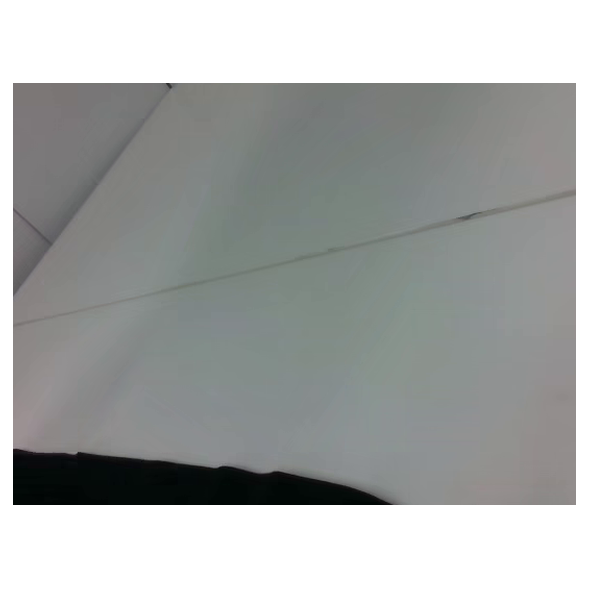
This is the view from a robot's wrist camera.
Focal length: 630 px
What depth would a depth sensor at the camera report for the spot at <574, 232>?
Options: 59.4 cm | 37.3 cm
37.3 cm
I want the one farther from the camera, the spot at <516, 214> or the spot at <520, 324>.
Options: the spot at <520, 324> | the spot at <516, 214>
the spot at <516, 214>
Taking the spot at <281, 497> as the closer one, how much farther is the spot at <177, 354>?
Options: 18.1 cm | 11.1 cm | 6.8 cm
18.1 cm
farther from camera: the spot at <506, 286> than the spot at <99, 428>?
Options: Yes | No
No
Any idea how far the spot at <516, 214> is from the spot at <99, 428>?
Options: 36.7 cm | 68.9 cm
36.7 cm
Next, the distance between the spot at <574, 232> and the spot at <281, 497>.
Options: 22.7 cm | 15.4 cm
22.7 cm
